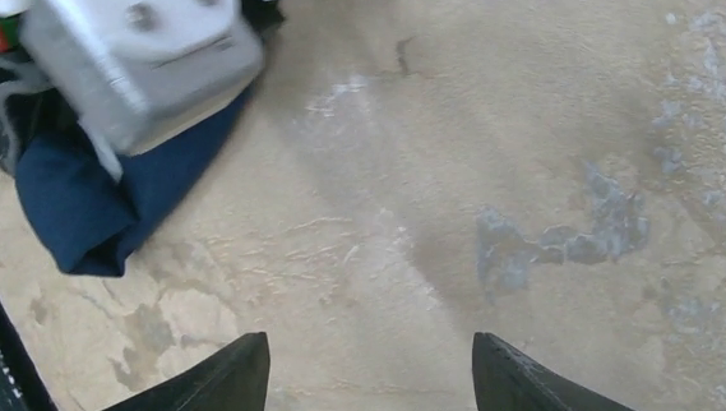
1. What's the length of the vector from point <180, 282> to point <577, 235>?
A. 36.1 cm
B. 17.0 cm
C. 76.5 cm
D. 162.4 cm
B
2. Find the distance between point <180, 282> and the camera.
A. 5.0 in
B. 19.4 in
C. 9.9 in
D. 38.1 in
C
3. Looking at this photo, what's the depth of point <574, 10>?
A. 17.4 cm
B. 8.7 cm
A
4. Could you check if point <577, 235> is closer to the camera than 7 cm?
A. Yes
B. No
B
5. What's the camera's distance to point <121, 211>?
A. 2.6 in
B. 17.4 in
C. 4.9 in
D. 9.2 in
D
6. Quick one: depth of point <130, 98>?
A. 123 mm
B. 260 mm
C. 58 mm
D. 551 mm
A
